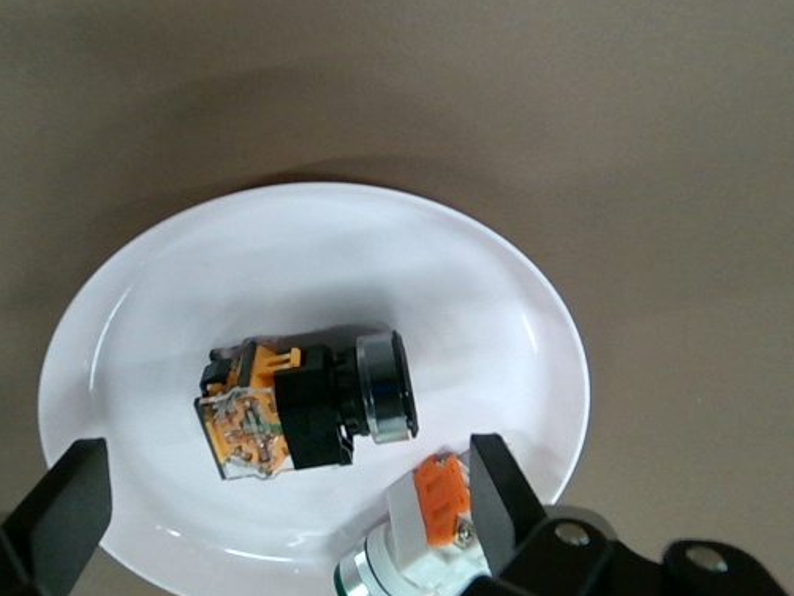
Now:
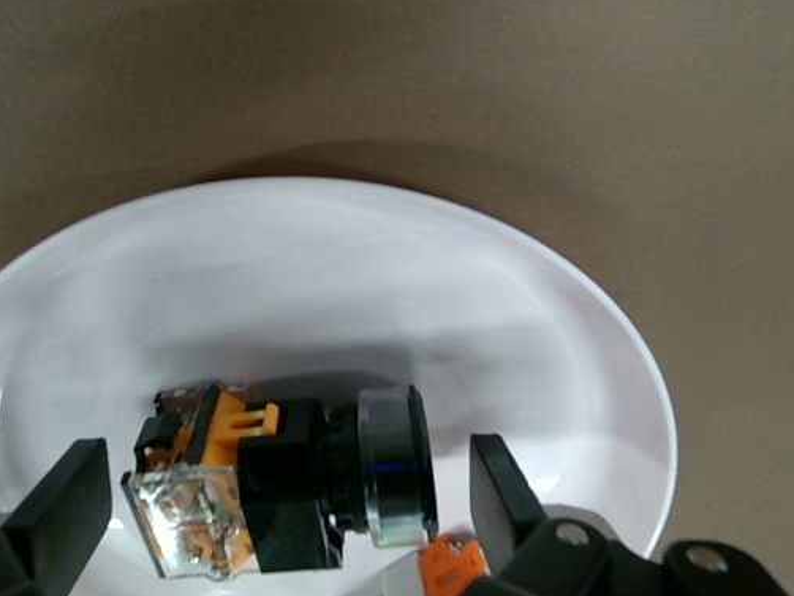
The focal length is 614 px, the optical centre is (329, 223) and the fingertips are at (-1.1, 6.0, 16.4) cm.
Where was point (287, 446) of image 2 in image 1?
[309, 373]
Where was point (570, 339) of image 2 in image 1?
[504, 287]
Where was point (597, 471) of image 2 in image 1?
[535, 387]
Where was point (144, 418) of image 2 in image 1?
[204, 365]
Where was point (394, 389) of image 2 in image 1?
[382, 334]
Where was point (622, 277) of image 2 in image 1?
[539, 242]
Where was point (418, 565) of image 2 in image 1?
[412, 480]
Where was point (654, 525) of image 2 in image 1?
[580, 425]
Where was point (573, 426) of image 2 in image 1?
[513, 351]
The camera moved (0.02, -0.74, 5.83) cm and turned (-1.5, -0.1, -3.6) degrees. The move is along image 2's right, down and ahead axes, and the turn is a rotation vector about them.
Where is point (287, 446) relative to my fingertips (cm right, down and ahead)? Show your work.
In image 1: (309, 373)
Lens distortion: small
Corrected for the turn = (309, 373) rotated by (1.5, 0.1, 3.6) degrees = (301, 355)
Shift in y = 355 − 446 = -91 px
Pixels from centre = 355 − 223 = 132 px
Depth = (focal length × move down − pixels from centre × move ahead) / shift = (614 × (-0.74) − 132 × 5.83) / (-91) = (-454.36 − 769.56) / (-91) = -1223.92 / (-91) = 13.4 cm
Right of the camera = (x − centre x) × depth / focal length = (287 − 329) × 13.4 / 614 = -0.9 cm
Down from the camera = (y − centre y) × depth / focal length = (446 − 223) × 13.4 / 614 = 4.9 cm
Offset = (right, down, depth) − fingertips = (-0.9, 4.9, 13.4) − (-1.1, 6.0, 16.4) = (0.2, -1.1, -3.0) cm
Would the fingertips close on that exact spot? maybe
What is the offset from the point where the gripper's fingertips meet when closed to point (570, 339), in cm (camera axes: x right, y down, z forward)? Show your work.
In image 1: (504, 287)
Lens distortion: small
Corrected for the turn = (504, 287) rotated by (1.5, 0.1, 3.6) degrees = (501, 282)
Shift in x = 501 − 570 = -69 px
Pixels from centre = 501 − 329 = 172 px
Depth = (focal length × move right − pixels from centre × move ahead) / shift = (614 × 0.02 − 172 × 5.83) / (-69) = (12.28 − 1002.76) / (-69) = -990.48 / (-69) = 14.4 cm
Right of the camera = (x − centre x) × depth / focal length = (570 − 329) × 14.4 / 614 = 5.7 cm
Down from the camera = (y − centre y) × depth / focal length = (339 − 223) × 14.4 / 614 = 2.7 cm
Offset = (right, down, depth) − fingertips = (5.7, 2.7, 14.4) − (-1.1, 6.0, 16.4) = (6.8, -3.3, -2.0) cm
Would the fingertips close on that exact spot? no
